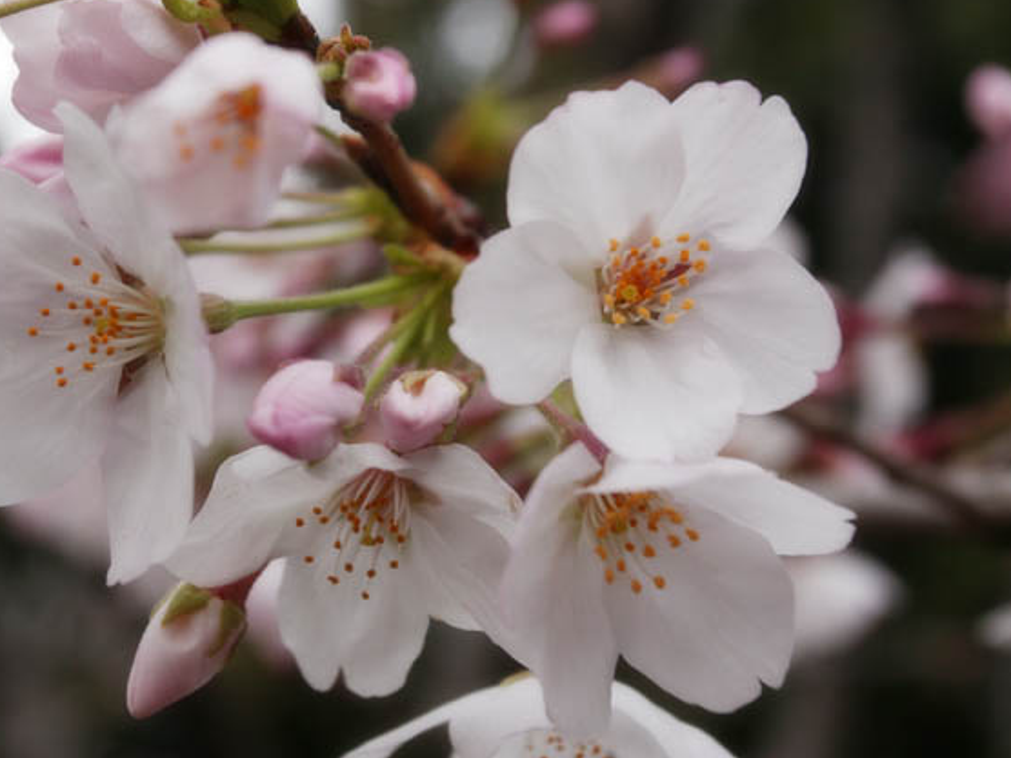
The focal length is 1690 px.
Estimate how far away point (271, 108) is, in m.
0.123
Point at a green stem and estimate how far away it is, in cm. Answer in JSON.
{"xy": [308, 300], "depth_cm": 14.3}
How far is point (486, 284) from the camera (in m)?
0.133
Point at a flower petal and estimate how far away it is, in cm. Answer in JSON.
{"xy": [524, 308], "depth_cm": 13.6}
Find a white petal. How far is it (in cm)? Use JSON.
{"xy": [560, 600], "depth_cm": 13.6}
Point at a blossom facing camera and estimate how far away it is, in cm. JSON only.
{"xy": [60, 344], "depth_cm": 14.8}
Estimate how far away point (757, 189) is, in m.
0.143
